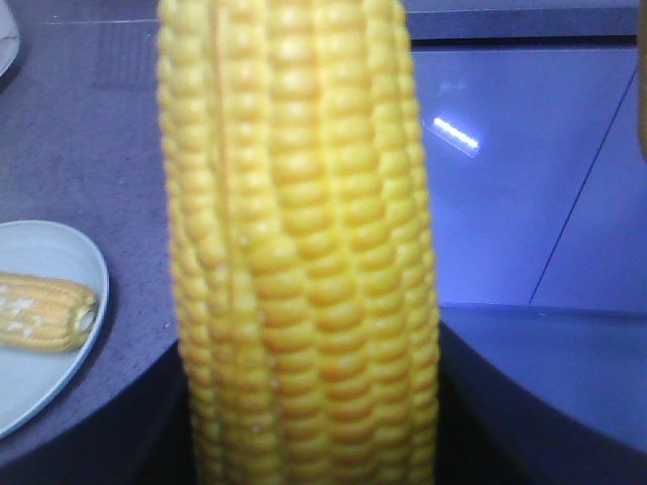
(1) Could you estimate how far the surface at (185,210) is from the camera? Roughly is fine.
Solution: 0.08 m
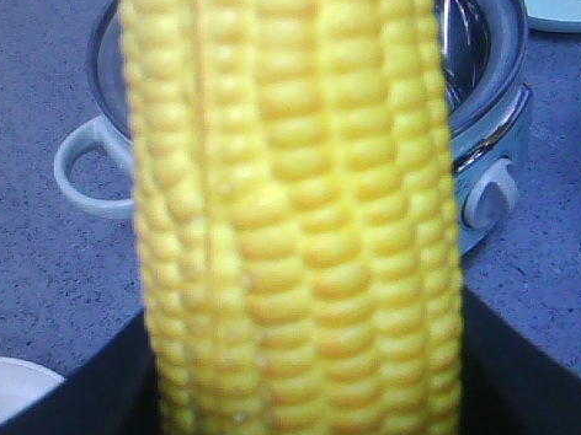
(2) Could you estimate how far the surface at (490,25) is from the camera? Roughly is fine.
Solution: 0.32 m
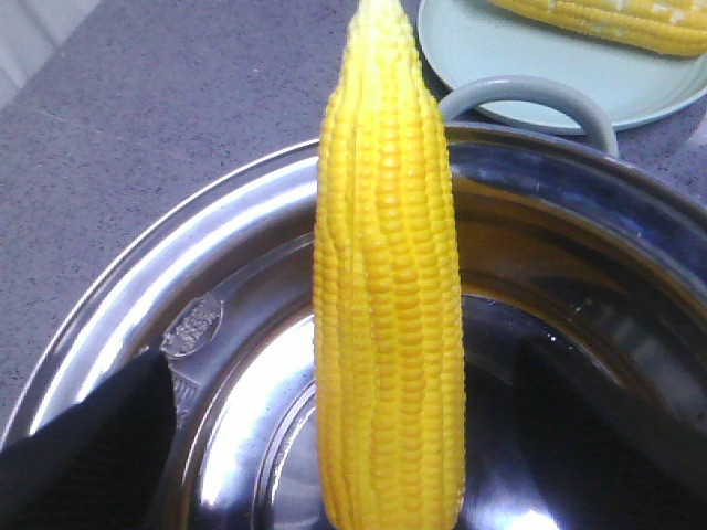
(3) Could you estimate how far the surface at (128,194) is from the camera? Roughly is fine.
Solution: 0.37 m
